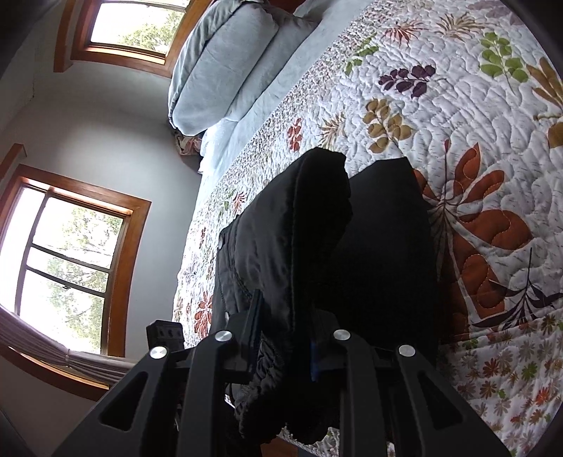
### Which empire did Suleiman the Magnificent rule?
The Ottoman Empire.

### Kindly provide the distance between the spot at (316, 225) and the point at (161, 317). Answer in cm.
168.7 cm

### What's the depth to the point at (274, 135) in cm?
54.4 cm

### 5 cm: is the spot at (316, 225) farther than that from the camera?
Yes

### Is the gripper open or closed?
The gripper looks closed on the black fabric.

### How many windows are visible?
Two windows.

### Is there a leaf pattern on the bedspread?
Yes, there is.

